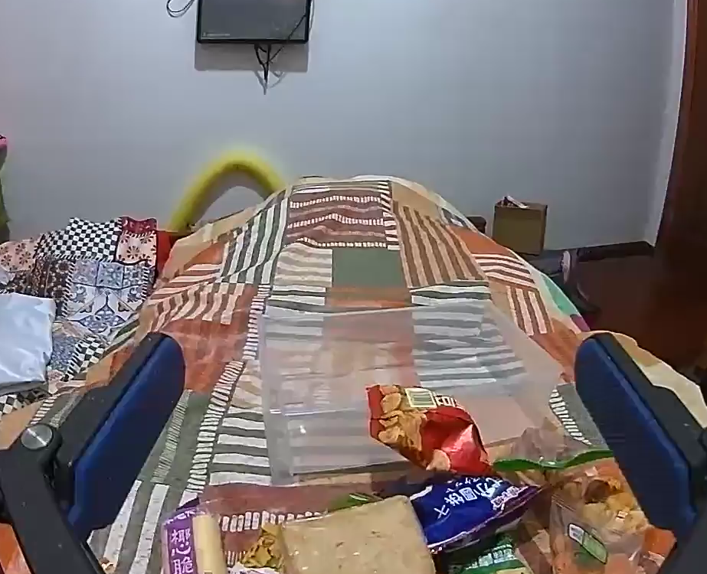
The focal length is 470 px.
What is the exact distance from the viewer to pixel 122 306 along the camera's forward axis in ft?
3.249

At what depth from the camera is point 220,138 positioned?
5.337 feet

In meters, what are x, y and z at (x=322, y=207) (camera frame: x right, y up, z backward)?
(-0.058, 0.145, -0.857)

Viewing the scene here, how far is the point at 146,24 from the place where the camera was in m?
1.373

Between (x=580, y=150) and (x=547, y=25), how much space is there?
0.612m

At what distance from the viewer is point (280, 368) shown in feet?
1.702

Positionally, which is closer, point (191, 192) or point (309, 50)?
point (309, 50)

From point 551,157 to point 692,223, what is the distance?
2.835ft

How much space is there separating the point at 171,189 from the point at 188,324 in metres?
1.260

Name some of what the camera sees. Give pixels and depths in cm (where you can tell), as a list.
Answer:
- blue packet [469,506]: 26.9 cm
- pale square cracker pack [354,552]: 22.8 cm
- patchwork bedspread [365,261]: 74.0 cm
- red chip bag [427,429]: 30.0 cm
- clear plastic box [404,376]

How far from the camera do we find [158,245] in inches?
43.31

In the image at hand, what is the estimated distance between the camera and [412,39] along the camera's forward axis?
1582 millimetres

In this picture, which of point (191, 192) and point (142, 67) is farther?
point (191, 192)

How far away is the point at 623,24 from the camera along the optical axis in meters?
1.688

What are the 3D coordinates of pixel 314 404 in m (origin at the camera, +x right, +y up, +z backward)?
(-0.039, -0.118, -0.459)

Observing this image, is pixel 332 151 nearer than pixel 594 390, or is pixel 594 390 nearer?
pixel 594 390

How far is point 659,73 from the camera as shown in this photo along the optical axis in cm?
183.5

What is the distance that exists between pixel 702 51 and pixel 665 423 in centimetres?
250.9
